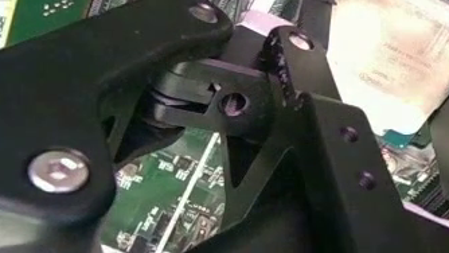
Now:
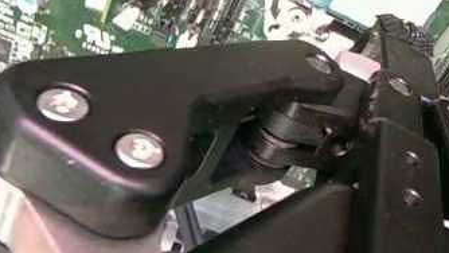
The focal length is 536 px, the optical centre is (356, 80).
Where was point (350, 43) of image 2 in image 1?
hidden
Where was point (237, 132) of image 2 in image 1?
on the gripper
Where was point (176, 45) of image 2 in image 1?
hidden
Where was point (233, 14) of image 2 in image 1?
hidden
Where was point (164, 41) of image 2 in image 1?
hidden
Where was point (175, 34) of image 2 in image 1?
hidden
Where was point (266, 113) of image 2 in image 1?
on the gripper
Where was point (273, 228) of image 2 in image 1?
on the gripper
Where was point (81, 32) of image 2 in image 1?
out of view
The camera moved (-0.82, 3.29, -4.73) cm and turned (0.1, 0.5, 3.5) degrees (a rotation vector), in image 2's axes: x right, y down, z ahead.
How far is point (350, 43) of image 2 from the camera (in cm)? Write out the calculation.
Same point in image 1: hidden, so can't triangulate
Estimated depth ≈ 21.6 cm
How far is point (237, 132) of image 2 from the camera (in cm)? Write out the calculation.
Same point in image 1: it moves with the camera, so can't triangulate
Estimated depth ≈ 10.8 cm
